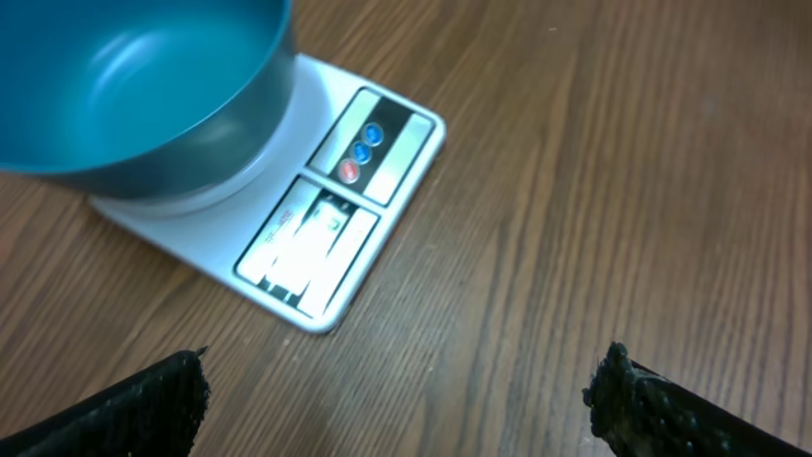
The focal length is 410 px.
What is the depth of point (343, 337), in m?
0.227
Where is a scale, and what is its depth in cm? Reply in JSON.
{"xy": [283, 230], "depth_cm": 23.0}
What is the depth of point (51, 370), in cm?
22.5
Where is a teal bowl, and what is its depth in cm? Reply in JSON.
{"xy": [147, 81], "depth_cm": 25.4}
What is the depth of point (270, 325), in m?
0.231
